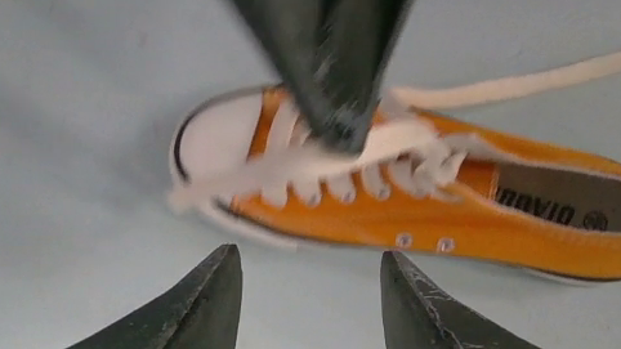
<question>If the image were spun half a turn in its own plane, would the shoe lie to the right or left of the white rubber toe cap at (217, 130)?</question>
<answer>left</answer>
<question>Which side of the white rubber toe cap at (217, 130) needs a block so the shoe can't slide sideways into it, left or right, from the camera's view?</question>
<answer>right</answer>
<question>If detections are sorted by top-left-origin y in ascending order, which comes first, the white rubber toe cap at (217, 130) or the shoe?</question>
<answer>the white rubber toe cap</answer>
